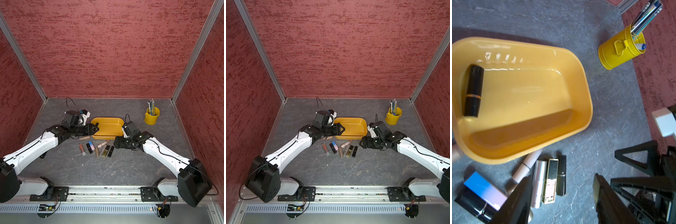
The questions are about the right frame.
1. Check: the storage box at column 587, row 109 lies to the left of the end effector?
No
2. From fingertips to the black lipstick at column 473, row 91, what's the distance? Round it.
19 centimetres
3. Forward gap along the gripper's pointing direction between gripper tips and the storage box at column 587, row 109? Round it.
20 centimetres
